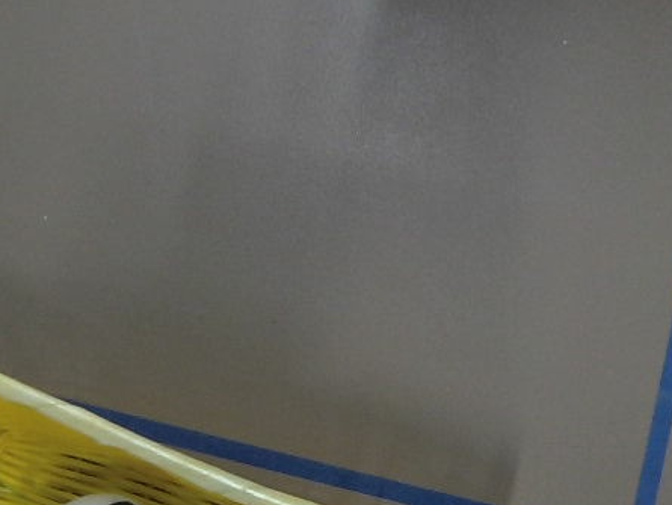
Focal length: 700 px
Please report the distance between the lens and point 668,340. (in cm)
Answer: 36.0 cm
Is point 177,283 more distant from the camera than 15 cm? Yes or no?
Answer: yes
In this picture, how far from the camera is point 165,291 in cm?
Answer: 35.1 cm
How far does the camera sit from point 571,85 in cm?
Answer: 37.4 cm
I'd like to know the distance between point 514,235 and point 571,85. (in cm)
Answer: 8.5 cm
